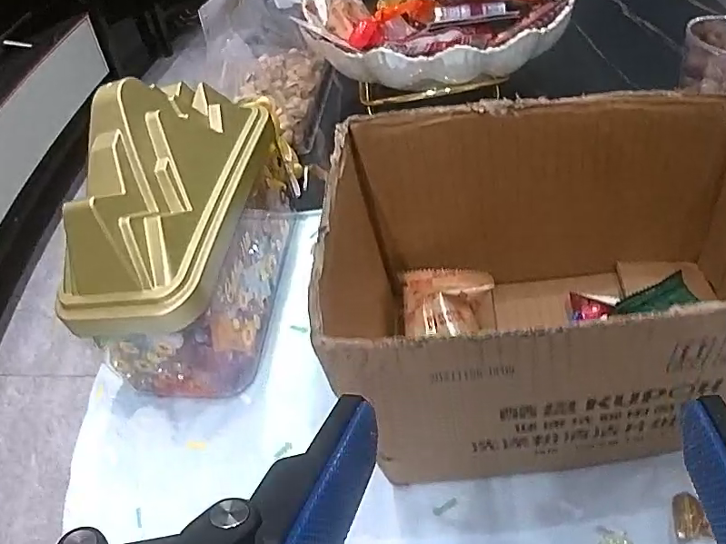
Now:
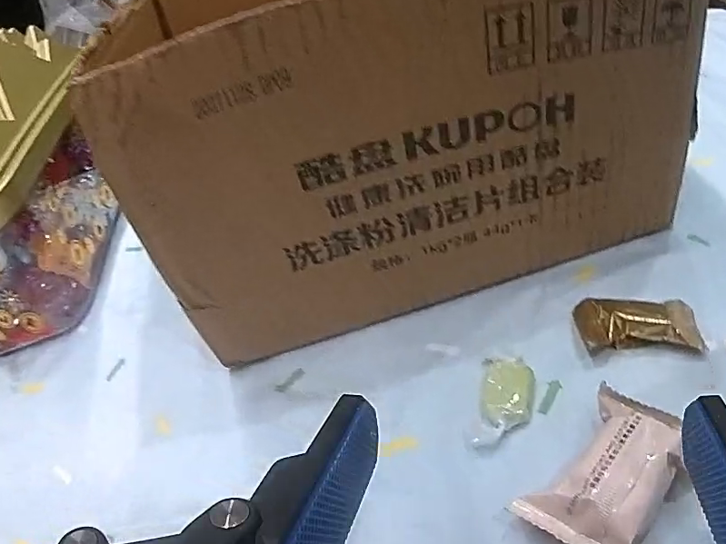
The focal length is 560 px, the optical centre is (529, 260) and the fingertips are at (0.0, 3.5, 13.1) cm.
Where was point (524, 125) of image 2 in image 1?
[679, 394]
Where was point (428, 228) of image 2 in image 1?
[585, 438]
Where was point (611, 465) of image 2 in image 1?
out of view
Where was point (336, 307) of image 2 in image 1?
[495, 465]
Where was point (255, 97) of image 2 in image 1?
[482, 376]
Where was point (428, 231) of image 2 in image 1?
[584, 439]
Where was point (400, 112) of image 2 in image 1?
[590, 389]
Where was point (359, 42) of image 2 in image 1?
[574, 357]
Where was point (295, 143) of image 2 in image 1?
[504, 399]
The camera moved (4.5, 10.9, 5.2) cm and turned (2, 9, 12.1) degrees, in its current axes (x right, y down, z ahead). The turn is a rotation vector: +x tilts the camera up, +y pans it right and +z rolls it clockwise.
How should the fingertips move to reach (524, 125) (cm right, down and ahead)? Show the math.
Match in image 1: (679, 394)
Lens distortion: small
Corrected for the turn = (679, 394) rotated by (-2, -9, -12.1) degrees = (615, 385)
Shift in y = 385 - 125 = 260 px
Pixels from centre = 385 - 260 = 125 px
Depth = (focal length × move down - pixels from centre × move ahead) / shift = (560 × 10.9 - 125 × 5.2) / 260 = (6104 - 650) / 260 = 5454 / 260 = 21.0 cm
Right of the camera = (x - centre x) × depth / focal length = (524 - 529) × 21.0 / 560 = -0.2 cm
Down from the camera = (y - centre y) × depth / focal length = (125 - 260) × 21.0 / 560 = -5.1 cm
From the fingertips = (right, down, depth) - fingertips = (-0.2, -5.1, 21.0) - (0.0, 3.5, 13.1) = (-0.2, -8.6, 7.9) cm
If I closed now, would that point be between the fingertips? no
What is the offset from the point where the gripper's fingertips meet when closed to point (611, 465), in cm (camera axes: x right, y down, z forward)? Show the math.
Match in image 1: out of view, so can't triangulate
Depth ≈ 17.0 cm
Right of the camera ≈ 2.6 cm
Down from the camera ≈ 6.6 cm
From the fingertips = (right, down, depth) - fingertips = (2.6, 6.6, 17.0) - (0.0, 3.5, 13.1) = (2.6, 3.1, 3.9) cm
If I closed now, would that point be between the fingertips? no
